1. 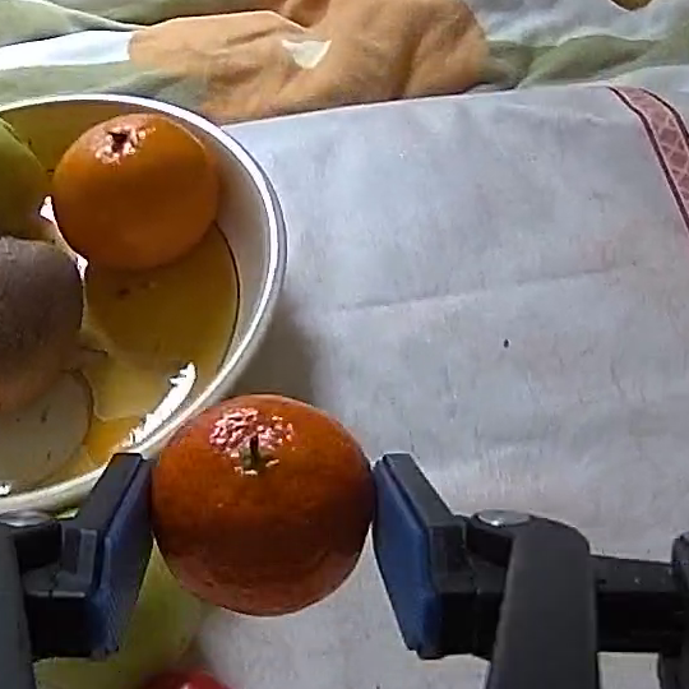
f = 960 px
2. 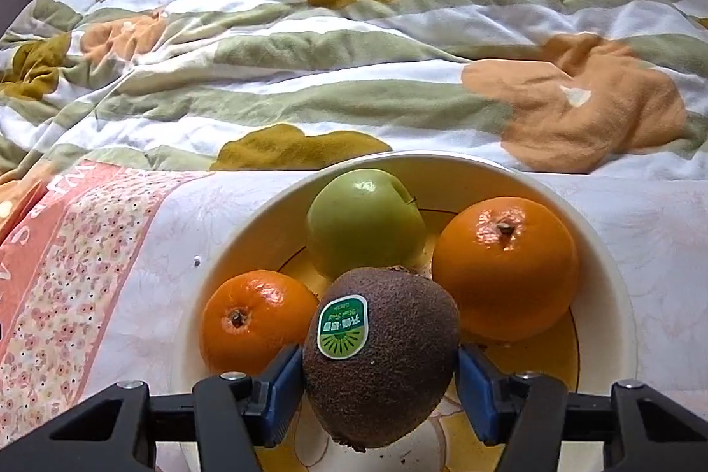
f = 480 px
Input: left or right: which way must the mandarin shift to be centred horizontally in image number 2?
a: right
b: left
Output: b
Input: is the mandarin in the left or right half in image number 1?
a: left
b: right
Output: a
